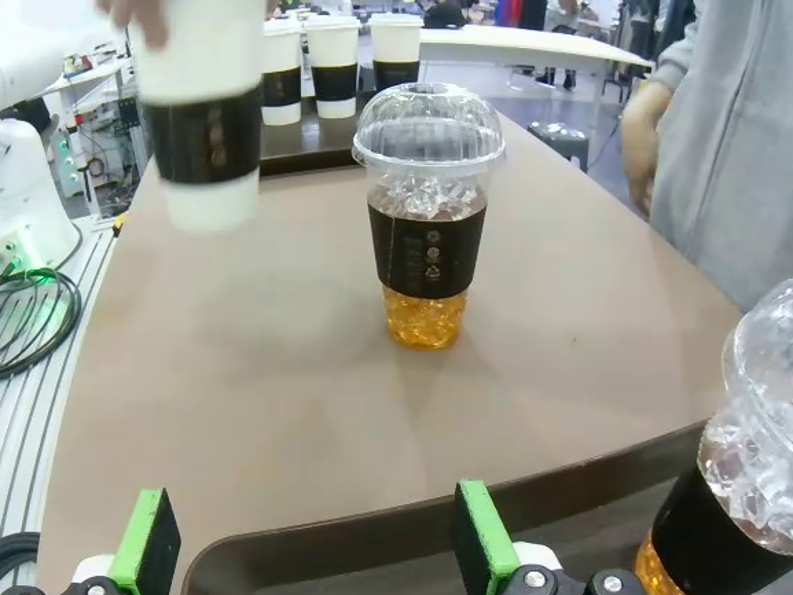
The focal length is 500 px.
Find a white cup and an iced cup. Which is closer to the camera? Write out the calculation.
White cup: pixel (333, 35), depth ≈ 66.6 cm
Iced cup: pixel (428, 140), depth ≈ 25.4 cm
Compare the depths: 25.4 < 66.6
Answer: iced cup
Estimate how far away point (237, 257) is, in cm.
46.2
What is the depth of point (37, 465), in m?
0.447
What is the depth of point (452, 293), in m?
0.321
